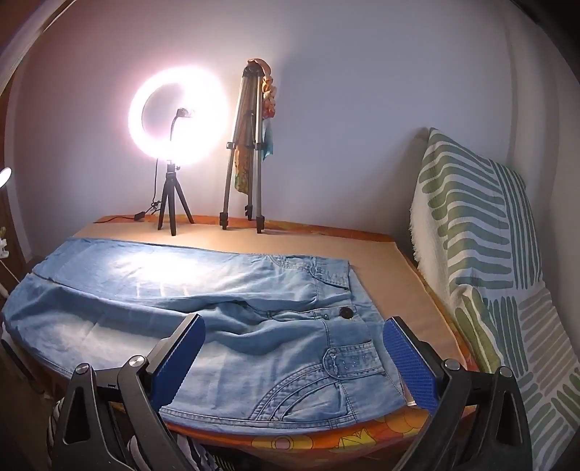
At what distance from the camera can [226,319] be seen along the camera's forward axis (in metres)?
0.314

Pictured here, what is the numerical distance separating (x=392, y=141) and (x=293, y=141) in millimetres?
330

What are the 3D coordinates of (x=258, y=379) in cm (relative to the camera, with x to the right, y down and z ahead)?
(-3.8, 16.7, 24.6)

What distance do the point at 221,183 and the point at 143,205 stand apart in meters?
0.346

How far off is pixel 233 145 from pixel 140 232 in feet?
1.345

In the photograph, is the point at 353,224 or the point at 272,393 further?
the point at 353,224

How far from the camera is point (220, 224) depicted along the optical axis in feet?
2.167

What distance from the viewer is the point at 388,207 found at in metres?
0.734

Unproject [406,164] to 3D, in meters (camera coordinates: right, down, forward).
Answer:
(0.404, -0.283, 0.654)

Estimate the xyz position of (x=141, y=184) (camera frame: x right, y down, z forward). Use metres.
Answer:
(-0.551, -0.235, 0.679)

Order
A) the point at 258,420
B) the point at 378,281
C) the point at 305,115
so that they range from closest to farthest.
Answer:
the point at 258,420 → the point at 378,281 → the point at 305,115

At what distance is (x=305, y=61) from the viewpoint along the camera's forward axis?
499 mm

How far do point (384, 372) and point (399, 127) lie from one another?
0.699 metres

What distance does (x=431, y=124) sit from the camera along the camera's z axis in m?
0.571

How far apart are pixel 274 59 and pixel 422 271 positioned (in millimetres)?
756

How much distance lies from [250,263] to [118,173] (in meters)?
0.679

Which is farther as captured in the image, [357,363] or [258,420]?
[357,363]

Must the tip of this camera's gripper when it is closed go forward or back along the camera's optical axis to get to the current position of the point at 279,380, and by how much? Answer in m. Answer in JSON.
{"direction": "forward", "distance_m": 0.117}

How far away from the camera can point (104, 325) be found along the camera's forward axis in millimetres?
284

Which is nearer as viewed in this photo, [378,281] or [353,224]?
[378,281]

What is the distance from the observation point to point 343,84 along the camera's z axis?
0.537m

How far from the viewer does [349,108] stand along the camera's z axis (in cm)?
57.6

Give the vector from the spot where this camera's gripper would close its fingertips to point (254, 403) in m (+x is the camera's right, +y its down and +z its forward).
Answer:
(-0.042, 0.149, 0.085)

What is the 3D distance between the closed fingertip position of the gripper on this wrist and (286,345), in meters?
0.189

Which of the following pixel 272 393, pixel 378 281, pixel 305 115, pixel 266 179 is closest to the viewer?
pixel 272 393

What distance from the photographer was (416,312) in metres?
0.395

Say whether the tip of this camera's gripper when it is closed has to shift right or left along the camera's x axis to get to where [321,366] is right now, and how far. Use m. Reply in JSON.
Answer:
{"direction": "right", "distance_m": 0.042}
